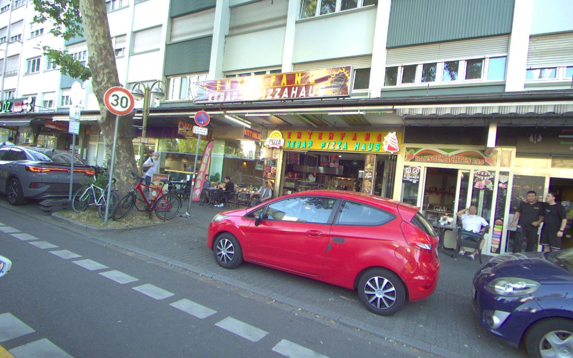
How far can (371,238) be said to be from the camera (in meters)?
3.84

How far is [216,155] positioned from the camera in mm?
13319

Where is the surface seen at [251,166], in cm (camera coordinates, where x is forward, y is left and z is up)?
(1500, 187, 98)

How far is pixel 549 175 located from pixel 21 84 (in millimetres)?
33411

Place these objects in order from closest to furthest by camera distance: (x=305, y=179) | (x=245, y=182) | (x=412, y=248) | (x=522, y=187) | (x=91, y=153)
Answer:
1. (x=412, y=248)
2. (x=522, y=187)
3. (x=245, y=182)
4. (x=305, y=179)
5. (x=91, y=153)

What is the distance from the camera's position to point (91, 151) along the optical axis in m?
18.4

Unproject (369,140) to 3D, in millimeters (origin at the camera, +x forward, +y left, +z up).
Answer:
(9516, -2632, 1441)

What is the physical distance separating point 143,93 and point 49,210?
4.95 m

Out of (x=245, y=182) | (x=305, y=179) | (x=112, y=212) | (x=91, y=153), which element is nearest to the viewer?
(x=112, y=212)

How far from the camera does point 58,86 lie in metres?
19.8

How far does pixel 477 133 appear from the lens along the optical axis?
26.8ft

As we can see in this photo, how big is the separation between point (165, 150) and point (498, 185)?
14.1 metres

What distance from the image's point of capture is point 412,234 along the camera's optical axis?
3752 millimetres

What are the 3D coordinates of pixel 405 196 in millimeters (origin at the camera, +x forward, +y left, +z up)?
(9304, -3711, -286)

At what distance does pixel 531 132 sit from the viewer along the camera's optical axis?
24.8ft

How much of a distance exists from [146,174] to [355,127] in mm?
7792

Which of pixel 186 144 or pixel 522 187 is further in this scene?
pixel 186 144

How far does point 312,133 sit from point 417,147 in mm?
3519

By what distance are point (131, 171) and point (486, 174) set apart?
923 centimetres

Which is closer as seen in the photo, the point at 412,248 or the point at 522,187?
the point at 412,248

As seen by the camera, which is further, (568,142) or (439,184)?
(439,184)

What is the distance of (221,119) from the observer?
456 inches

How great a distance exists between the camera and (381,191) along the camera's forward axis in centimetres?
1284
